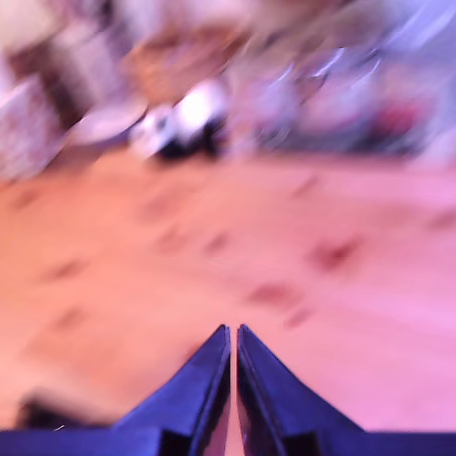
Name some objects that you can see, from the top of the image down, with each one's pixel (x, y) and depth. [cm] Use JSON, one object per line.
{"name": "wicker basket", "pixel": [165, 67], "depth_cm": 71.5}
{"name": "clear plastic container", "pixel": [336, 87], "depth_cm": 54.2}
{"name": "clear plastic container", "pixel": [265, 99], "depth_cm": 59.5}
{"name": "white plate", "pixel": [108, 122], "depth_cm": 80.7}
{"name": "panda figurine", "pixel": [195, 125], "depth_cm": 68.3}
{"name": "black object", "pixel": [208, 141], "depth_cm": 68.5}

